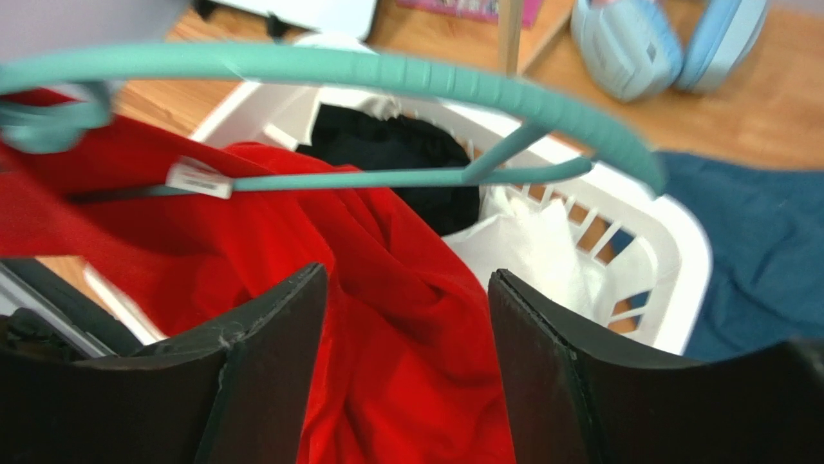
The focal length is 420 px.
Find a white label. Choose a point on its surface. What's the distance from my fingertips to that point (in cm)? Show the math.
Where the fingertips would meet: at (405, 278), depth ≈ 14.9 cm
White label: at (193, 178), depth ≈ 17.3 cm
Forward = object depth - fingertip depth = 17.3 - 14.9 = 2.4 cm
Right of the fingertips ≈ -8.9 cm
Down from the fingertips ≈ -3.9 cm
Total distance = √(forward² + right² + down²) = √(2.4² + (-8.9)² + (-3.9)²) = 10.0 cm
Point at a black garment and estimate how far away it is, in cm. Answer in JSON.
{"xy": [358, 140], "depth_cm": 38.0}
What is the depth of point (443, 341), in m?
0.247
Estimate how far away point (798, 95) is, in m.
0.452
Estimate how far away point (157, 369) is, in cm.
5.5
